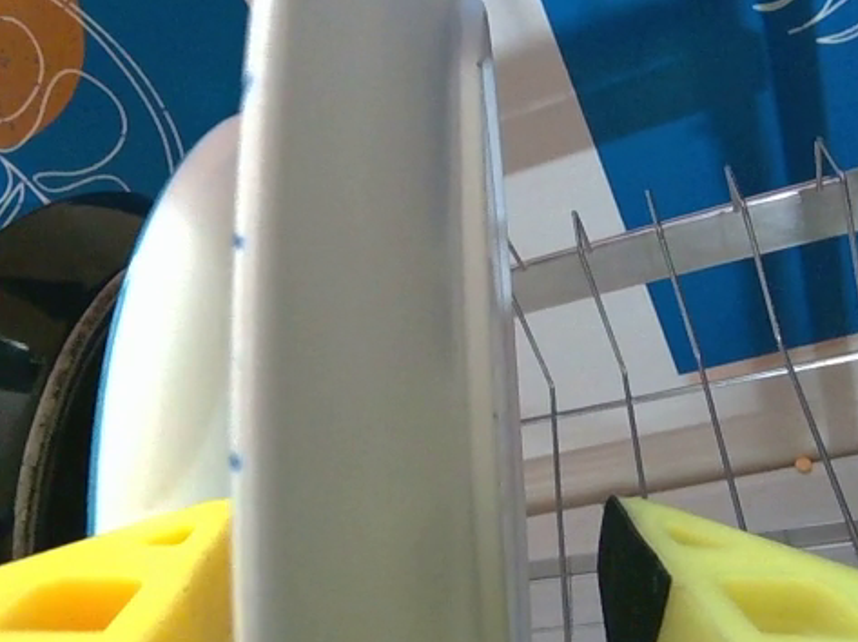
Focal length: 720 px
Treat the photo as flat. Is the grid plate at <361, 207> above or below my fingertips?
above
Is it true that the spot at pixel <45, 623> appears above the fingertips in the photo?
no
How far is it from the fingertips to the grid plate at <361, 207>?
5.2cm
